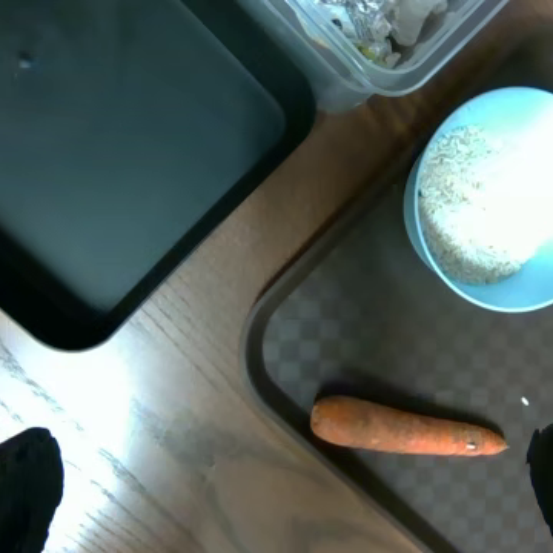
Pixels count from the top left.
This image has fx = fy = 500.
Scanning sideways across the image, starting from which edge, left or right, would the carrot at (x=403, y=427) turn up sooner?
Right.
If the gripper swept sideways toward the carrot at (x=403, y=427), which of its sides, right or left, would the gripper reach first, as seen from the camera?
Left.
